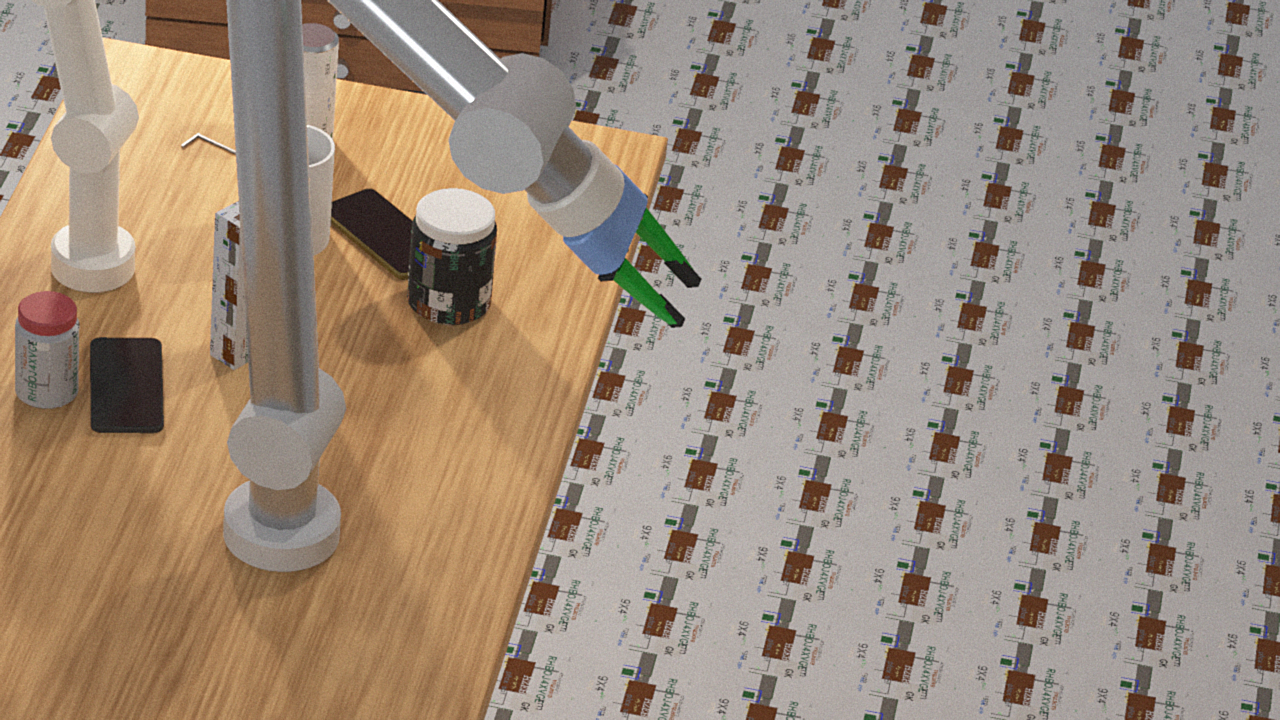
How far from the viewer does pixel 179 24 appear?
20.688 feet

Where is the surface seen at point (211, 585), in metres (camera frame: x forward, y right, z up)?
(4.041, -0.393, -0.207)

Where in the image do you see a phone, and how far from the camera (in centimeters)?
(375, 228), 449.7 centimeters

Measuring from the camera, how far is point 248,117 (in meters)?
3.800

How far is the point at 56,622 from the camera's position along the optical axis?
13.062 feet

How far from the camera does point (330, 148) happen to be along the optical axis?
443.3cm

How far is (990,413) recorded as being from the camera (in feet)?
19.296

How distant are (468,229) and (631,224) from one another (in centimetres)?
61.2

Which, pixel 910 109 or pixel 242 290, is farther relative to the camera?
pixel 910 109

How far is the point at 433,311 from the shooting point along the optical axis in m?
4.376

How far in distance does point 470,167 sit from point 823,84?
2.885 metres

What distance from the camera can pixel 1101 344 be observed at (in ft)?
19.776

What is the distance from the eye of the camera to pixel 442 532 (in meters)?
4.131

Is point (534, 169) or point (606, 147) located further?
point (606, 147)

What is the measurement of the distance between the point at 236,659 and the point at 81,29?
66.3 centimetres

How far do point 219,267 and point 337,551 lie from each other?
13.00 inches

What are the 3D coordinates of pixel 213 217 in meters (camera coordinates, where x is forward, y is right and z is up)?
(4.501, -0.435, 0.145)

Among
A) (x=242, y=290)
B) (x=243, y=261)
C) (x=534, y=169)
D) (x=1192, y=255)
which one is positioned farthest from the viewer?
(x=1192, y=255)
